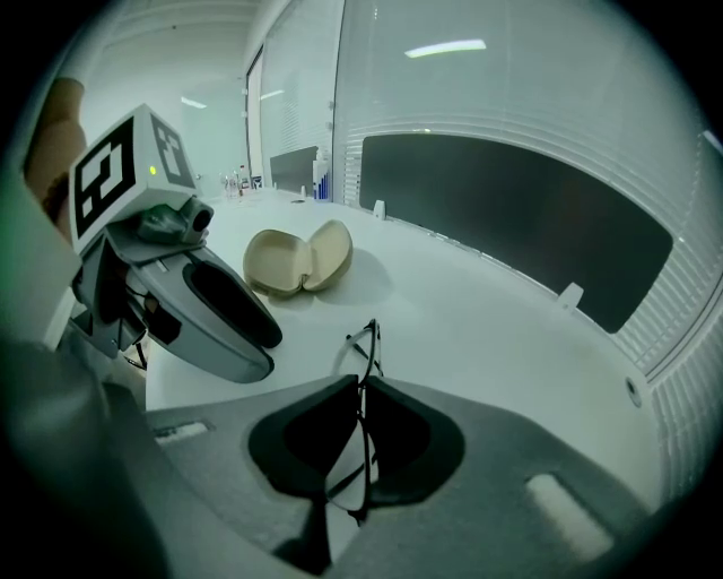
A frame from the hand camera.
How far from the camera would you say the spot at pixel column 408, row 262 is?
about 30.6 centimeters

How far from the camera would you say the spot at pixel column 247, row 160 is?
about 175.2 centimeters

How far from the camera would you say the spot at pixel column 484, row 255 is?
about 34.4 centimeters

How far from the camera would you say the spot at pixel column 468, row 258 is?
about 34.0 centimeters

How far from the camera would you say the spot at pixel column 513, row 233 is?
about 27.7 centimeters

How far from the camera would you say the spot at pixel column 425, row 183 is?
about 38.2 centimeters

